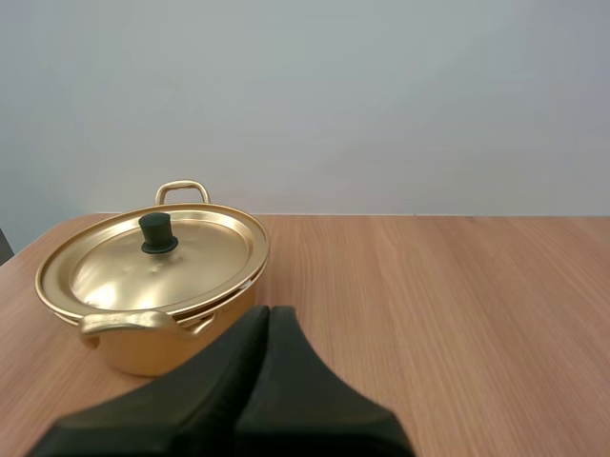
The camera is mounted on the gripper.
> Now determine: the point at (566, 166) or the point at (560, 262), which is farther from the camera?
The point at (566, 166)
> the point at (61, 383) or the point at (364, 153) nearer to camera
The point at (61, 383)
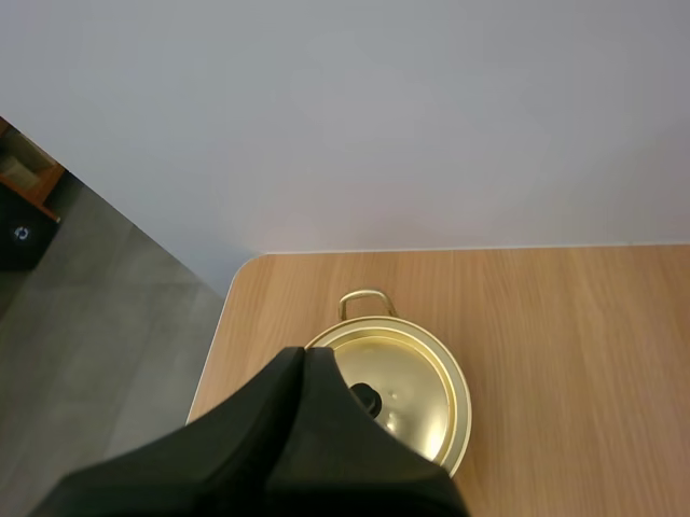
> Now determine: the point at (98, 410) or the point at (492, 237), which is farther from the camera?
The point at (98, 410)
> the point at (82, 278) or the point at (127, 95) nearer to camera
The point at (127, 95)
